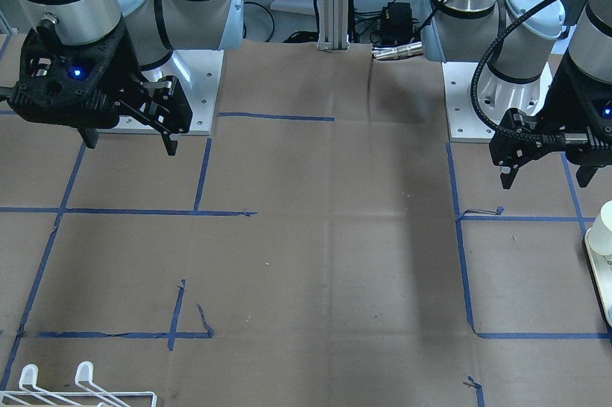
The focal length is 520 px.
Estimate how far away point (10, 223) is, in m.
0.93
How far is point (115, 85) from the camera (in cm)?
49.7
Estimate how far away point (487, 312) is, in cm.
89.1
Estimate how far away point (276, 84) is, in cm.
113.9
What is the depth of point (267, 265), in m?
0.91
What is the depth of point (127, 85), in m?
0.52
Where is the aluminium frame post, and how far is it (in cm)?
(332, 1), 109.0 cm
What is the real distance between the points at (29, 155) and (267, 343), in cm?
61.9
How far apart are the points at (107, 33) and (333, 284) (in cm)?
53.5
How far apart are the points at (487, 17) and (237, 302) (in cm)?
66.0
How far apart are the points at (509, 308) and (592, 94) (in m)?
0.50
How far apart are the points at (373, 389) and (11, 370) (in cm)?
55.5
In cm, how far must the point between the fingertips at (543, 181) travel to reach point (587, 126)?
12.7
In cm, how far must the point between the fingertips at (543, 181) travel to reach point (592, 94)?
16.3
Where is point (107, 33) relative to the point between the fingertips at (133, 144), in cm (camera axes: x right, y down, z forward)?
5.0, -6.3, -15.8
